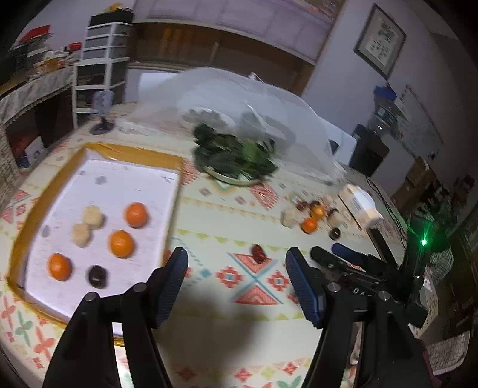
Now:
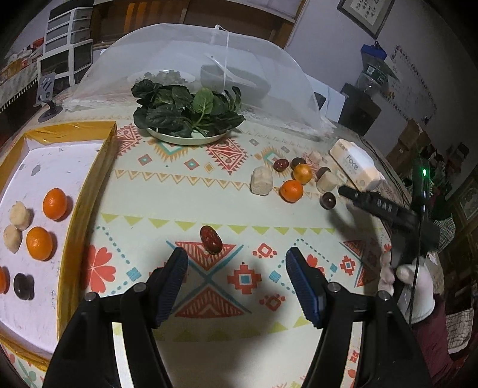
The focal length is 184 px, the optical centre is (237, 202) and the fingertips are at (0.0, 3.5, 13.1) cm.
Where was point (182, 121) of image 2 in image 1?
[233, 165]
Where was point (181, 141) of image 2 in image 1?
[231, 181]
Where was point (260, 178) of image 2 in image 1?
[290, 215]
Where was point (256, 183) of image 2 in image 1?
[287, 219]
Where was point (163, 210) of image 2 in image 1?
[224, 231]
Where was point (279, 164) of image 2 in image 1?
[301, 205]
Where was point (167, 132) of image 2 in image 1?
[221, 172]
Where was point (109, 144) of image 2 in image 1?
[179, 176]
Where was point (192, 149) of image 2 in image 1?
[238, 188]
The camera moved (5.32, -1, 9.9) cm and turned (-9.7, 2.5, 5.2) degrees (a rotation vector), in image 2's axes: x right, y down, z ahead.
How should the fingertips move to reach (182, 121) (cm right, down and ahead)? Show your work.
Match in image 1: (233, 165)
Lens distortion: too large to triangulate
Depth by eye ~ 25.2 cm
Right of the camera ~ -8.3 cm
Down from the camera ~ -12.3 cm
From the fingertips = (right, down, depth) - fingertips = (-8.3, -12.3, 25.2) - (0.0, 3.5, 13.1) = (-8.3, -15.8, 12.1) cm
Between the fingers? no
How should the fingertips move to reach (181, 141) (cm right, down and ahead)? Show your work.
Match in image 1: (231, 181)
Lens distortion: too large to triangulate
Depth by eye ~ 26.3 cm
Right of the camera ~ -8.6 cm
Down from the camera ~ -9.5 cm
From the fingertips = (right, down, depth) - fingertips = (-8.6, -9.5, 26.3) - (0.0, 3.5, 13.1) = (-8.6, -13.0, 13.2) cm
Between the fingers? no
